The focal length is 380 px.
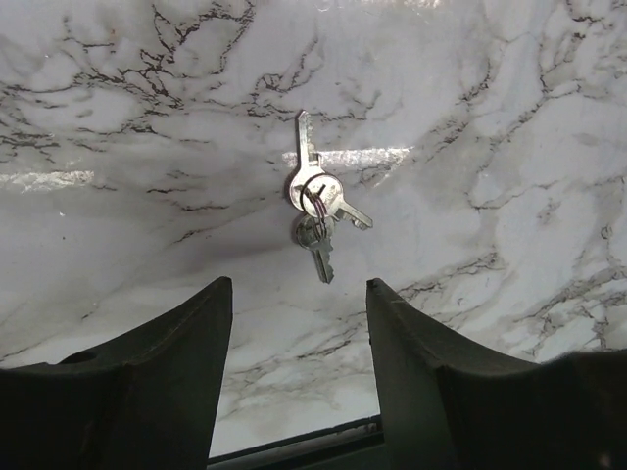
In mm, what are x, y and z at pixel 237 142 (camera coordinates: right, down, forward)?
(-29, -36, 141)

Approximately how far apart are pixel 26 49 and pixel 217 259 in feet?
0.30

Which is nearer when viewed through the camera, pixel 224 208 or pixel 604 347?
pixel 224 208

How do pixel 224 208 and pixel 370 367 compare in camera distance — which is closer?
pixel 224 208

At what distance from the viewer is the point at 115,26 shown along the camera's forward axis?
114 mm

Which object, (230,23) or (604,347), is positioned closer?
(230,23)

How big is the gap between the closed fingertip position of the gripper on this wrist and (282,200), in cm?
3.7

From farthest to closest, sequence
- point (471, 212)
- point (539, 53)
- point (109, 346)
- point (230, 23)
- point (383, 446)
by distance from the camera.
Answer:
point (383, 446) > point (471, 212) > point (539, 53) > point (230, 23) > point (109, 346)

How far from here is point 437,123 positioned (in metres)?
0.17

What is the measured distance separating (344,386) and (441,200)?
122 millimetres

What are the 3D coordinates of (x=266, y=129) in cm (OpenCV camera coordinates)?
(-1.8, -4.1, 14.3)

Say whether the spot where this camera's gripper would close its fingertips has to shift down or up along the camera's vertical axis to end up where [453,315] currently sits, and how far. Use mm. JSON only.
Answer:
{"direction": "down", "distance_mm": 27}

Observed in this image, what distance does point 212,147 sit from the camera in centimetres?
13.9

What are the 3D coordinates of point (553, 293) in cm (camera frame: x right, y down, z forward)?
(15.9, 3.6, 25.5)

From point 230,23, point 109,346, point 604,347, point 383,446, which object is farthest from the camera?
point 604,347

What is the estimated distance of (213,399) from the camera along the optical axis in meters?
0.12

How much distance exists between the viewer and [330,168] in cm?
15.9

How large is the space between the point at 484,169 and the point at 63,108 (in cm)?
17.5

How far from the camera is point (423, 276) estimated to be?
0.21 m

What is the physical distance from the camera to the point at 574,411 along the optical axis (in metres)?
0.04

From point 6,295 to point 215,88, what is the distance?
0.11m

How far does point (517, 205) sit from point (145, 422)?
201 millimetres

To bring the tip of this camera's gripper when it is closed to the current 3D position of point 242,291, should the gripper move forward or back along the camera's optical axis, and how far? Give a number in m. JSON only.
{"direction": "forward", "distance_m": 0.024}

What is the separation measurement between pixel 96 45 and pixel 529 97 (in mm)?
175

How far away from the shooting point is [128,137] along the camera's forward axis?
0.422ft

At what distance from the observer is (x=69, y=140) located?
0.405 feet

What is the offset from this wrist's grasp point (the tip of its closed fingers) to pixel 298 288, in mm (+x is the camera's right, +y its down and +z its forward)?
(-2, 4, 33)
